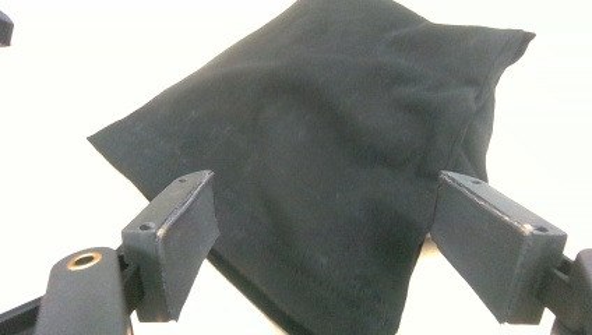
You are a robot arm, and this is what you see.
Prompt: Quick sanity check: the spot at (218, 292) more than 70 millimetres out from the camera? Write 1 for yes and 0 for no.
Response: 1

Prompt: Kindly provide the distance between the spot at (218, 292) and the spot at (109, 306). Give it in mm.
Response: Around 92 millimetres.

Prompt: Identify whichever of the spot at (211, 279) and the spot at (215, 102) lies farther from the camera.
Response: The spot at (215, 102).

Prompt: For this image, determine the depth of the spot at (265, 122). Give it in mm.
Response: Around 182 millimetres.

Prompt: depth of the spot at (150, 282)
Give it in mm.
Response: Around 66 millimetres.

